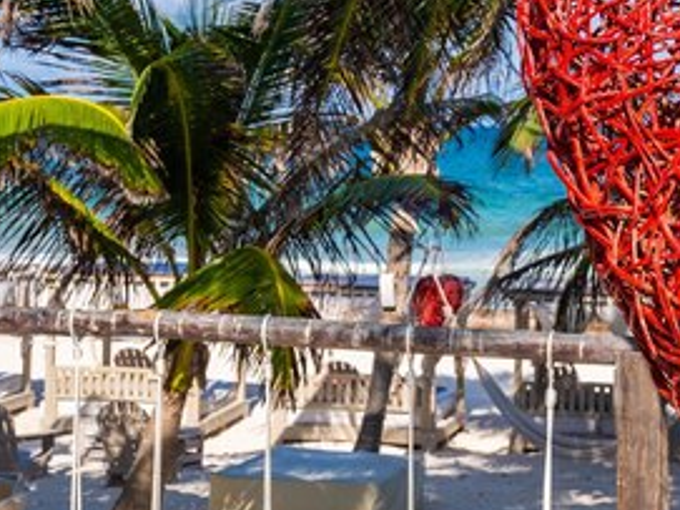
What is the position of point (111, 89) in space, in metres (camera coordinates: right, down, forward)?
(-1.53, -1.12, 10.60)

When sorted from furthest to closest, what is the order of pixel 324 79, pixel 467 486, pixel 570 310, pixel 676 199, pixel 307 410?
pixel 307 410 > pixel 467 486 > pixel 570 310 > pixel 324 79 > pixel 676 199

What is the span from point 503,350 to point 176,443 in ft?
30.1

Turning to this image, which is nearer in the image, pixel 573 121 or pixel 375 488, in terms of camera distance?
pixel 573 121

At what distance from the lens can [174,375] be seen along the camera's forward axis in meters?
9.29

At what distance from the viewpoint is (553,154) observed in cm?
161

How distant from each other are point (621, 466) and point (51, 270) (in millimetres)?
6636

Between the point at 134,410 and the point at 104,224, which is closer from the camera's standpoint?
the point at 104,224

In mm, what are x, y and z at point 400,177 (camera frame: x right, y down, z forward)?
(416, -538, 10720)

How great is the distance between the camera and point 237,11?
11611mm

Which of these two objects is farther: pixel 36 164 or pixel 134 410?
pixel 134 410

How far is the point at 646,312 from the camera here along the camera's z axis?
153 cm

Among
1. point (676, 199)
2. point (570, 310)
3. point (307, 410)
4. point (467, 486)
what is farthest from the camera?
point (307, 410)

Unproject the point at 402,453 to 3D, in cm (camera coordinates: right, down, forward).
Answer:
(64, 199, 1573)

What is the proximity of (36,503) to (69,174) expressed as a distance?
501 cm

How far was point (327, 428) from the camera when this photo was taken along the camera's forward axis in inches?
710

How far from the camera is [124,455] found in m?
15.0

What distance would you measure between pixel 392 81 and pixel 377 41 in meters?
0.92

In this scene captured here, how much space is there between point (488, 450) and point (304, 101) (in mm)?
10622

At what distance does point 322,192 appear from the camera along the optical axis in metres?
11.0

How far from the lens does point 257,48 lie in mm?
10466

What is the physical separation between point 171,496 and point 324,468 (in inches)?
75.3

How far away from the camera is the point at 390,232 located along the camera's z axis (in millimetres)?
12966
